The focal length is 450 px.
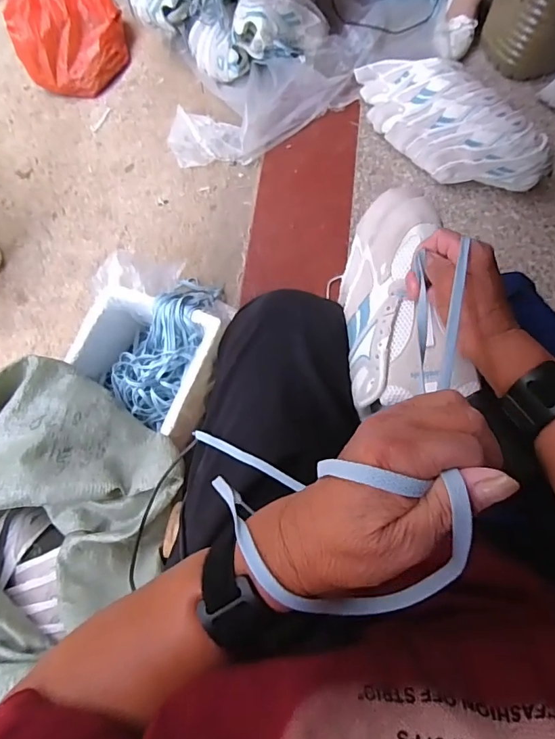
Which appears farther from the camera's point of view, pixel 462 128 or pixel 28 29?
pixel 28 29

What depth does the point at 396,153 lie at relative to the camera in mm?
1023

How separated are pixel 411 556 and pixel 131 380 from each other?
0.689 m

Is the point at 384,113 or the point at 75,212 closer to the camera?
the point at 384,113

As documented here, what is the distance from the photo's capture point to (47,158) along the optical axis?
1.155m

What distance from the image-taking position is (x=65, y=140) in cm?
116.6

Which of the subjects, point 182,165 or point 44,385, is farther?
point 182,165

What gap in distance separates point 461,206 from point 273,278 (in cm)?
44.2

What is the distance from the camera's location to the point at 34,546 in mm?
755

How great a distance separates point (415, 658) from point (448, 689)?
20 millimetres

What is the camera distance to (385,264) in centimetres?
43.8

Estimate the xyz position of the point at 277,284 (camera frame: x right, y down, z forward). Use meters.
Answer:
(0.001, -0.179, 0.934)

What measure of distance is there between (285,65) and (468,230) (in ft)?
1.923

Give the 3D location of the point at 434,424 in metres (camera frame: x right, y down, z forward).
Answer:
(0.076, 0.026, 0.222)

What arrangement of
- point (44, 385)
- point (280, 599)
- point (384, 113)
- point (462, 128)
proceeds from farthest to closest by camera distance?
point (384, 113) → point (462, 128) → point (44, 385) → point (280, 599)

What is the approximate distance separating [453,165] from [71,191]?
906 millimetres

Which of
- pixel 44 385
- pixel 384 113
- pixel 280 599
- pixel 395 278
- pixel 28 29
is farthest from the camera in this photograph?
pixel 28 29

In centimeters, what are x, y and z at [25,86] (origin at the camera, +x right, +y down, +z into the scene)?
(-71.2, -80.1, 124.5)

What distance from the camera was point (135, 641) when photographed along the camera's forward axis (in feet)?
0.856

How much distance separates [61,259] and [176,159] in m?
0.367

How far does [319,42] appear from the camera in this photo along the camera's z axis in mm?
1053

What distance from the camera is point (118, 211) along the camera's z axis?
1072 mm

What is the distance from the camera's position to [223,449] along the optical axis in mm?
422
